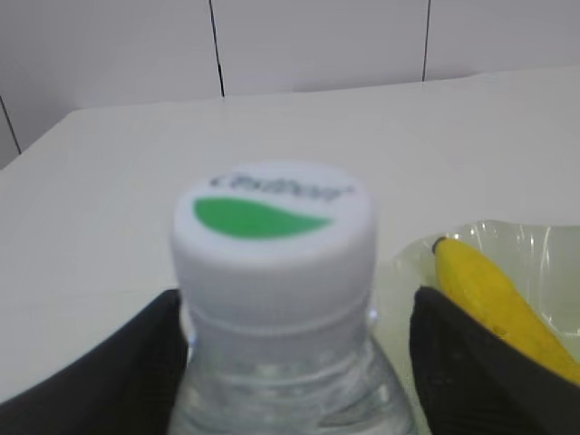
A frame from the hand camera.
1. What is the true 3D distance from the spot at pixel (172, 186) to the spot at pixel (536, 130)?
Approximately 17.7in.
2. Which is at less depth: the spot at pixel (7, 282) or the spot at pixel (494, 350)?
The spot at pixel (494, 350).
3. From the camera's point of view, which is nearer: the spot at pixel (430, 358) or the spot at pixel (72, 69)?
The spot at pixel (430, 358).
4. Quick one: the spot at pixel (536, 130) nearer the lens than the spot at pixel (559, 176)? (yes/no)
No.
5. Tell me if the spot at pixel (172, 186) is nearer to the camera than 35in. (yes/no)
Yes.
6. need distance the spot at pixel (559, 176) to the spot at pixel (72, 69)
Approximately 29.8in.
